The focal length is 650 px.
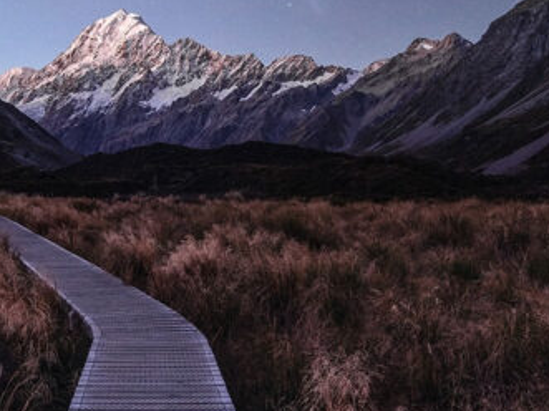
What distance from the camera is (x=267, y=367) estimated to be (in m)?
5.40

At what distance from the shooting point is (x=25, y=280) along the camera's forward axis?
7.59 m

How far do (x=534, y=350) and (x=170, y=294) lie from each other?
154 inches

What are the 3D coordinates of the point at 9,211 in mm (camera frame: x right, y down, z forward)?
(-9148, 190, 20286)

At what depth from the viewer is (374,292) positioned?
8.07 metres

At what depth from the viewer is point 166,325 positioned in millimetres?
6148

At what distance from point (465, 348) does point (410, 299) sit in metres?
1.86

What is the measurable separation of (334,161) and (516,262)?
56.8m

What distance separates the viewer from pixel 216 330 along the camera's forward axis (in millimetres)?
6561

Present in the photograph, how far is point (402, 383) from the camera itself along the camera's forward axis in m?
5.15

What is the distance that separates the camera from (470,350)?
5.81m

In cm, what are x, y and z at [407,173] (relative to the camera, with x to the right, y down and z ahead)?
(882, -246, 5276)

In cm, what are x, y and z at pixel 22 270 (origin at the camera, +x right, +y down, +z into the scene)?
(-370, 94, 866)

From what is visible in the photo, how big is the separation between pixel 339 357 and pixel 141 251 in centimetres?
544

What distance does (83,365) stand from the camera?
201 inches

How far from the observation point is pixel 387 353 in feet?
19.1

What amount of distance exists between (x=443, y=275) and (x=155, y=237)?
5.38 m
